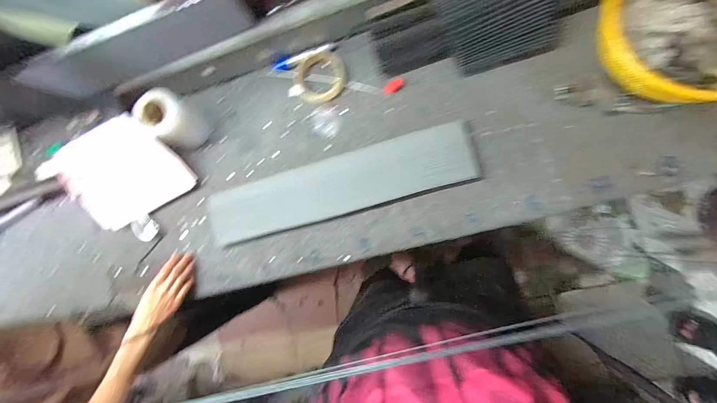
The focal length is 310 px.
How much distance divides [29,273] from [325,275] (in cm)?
100.8

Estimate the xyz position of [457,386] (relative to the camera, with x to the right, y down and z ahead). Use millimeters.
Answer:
(86, 162, 268)

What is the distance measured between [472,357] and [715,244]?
150.9 centimetres

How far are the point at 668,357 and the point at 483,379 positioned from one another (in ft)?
4.982

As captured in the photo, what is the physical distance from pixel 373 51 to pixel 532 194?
0.373 m

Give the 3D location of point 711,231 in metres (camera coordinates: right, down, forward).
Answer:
(1.339, 0.113, 1.164)

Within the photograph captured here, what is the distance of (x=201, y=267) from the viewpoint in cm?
60.5

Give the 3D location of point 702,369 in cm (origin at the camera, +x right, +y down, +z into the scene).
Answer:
(126.3, 61.7, 112.7)

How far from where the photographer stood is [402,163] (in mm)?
564

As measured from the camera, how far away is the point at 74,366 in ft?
2.118

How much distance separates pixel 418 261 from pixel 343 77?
0.769 meters

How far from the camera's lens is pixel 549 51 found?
0.494m

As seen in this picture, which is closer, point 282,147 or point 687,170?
point 282,147

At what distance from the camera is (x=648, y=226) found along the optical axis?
1232mm

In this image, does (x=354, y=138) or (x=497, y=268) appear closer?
(x=354, y=138)

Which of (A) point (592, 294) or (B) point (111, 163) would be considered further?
(A) point (592, 294)

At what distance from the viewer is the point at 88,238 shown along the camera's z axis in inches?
25.75

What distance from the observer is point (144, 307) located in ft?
1.883

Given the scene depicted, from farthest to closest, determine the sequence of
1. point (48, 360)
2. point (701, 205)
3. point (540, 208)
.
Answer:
point (701, 205), point (48, 360), point (540, 208)

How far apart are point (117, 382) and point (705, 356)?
181.5cm

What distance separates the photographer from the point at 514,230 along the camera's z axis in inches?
49.13

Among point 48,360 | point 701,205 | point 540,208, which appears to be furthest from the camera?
point 701,205

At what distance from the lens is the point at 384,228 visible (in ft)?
1.842
